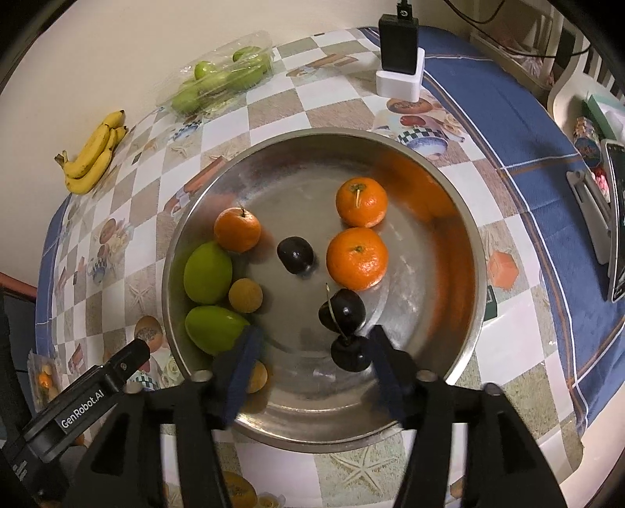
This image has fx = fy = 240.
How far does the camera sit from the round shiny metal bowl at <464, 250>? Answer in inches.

approximately 5.2 in

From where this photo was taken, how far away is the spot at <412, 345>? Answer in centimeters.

approximately 14.8 cm

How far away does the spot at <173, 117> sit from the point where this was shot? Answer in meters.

approximately 0.305 m

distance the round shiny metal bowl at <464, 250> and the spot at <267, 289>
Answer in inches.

approximately 5.7 in

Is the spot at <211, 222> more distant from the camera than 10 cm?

yes

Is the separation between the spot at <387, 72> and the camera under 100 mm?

no

